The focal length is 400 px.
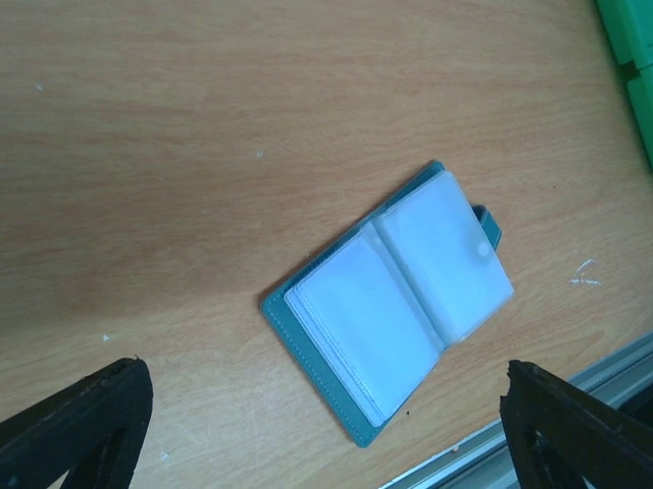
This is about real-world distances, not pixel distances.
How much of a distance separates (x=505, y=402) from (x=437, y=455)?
0.192 metres

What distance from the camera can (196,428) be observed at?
0.187 m

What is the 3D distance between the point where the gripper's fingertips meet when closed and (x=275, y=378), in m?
0.121

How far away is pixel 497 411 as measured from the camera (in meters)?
0.282

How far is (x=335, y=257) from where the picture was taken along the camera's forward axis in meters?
0.218

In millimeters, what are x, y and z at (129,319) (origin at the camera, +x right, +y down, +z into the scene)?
(-87, 35, 178)

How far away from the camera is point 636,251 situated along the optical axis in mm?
390

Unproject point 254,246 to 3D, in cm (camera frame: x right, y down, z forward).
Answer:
(-3.6, 0.2, 20.8)

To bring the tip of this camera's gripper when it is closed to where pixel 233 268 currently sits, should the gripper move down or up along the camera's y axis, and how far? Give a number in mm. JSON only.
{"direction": "up", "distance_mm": 20}

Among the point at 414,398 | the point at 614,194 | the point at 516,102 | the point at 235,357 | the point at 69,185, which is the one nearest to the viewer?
the point at 69,185

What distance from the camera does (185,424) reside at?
18.5 cm

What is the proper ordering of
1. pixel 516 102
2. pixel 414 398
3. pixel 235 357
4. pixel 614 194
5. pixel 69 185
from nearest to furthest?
pixel 69 185
pixel 235 357
pixel 414 398
pixel 516 102
pixel 614 194

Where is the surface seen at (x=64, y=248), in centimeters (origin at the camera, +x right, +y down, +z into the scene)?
(-11.0, 0.3, 16.8)

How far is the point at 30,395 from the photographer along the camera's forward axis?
0.521 ft

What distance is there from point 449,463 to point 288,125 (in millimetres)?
237

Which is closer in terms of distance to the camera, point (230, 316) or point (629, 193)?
point (230, 316)

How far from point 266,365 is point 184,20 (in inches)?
7.09

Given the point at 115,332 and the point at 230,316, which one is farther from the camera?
the point at 230,316

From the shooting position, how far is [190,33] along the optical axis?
0.201 metres

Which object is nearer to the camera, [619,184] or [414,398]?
[414,398]

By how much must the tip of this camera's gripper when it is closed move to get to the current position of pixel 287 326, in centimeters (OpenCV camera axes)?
(-1.9, 1.0, 11.1)

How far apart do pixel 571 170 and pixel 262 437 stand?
33.1 cm

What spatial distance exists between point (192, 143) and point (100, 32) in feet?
0.205

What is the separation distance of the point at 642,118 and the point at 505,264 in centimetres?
24.7

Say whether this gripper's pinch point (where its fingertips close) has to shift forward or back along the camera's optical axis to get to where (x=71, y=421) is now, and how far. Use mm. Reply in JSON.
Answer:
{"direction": "back", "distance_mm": 28}

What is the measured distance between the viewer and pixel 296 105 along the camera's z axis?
0.226 meters

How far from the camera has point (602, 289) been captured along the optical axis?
1.170 feet
